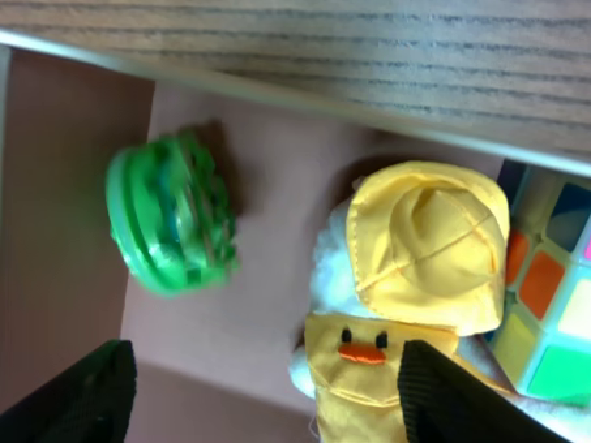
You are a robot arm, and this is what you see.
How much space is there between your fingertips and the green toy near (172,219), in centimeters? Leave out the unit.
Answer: 4.7
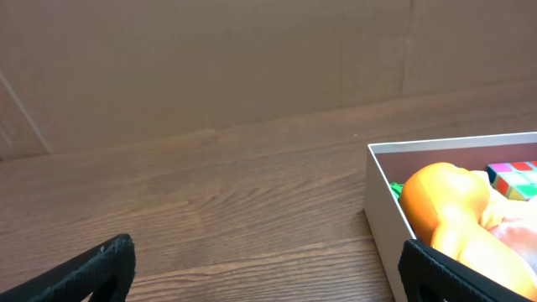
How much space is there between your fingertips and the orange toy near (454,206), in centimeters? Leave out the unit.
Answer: 19.3
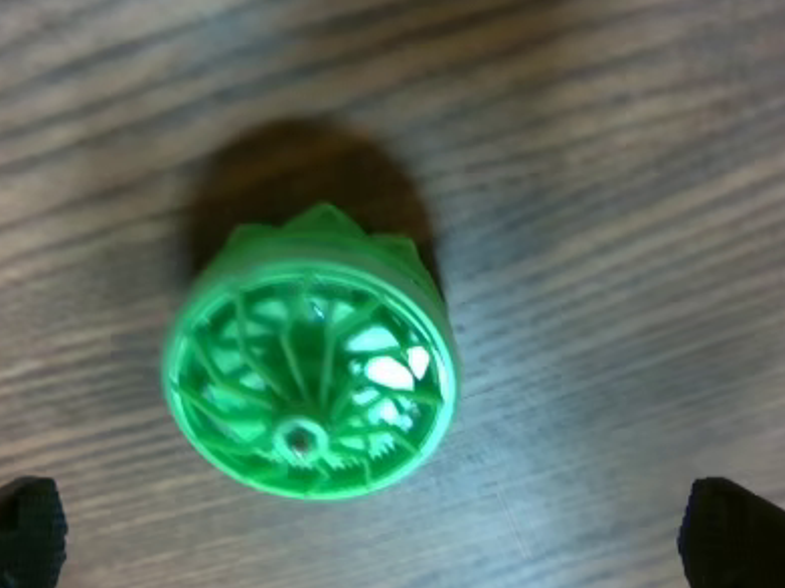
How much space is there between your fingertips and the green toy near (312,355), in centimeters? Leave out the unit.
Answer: 2.6
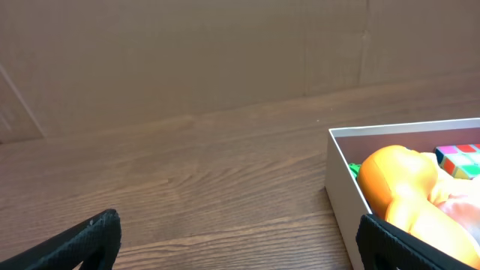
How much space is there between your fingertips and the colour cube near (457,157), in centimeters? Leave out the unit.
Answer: 30.7
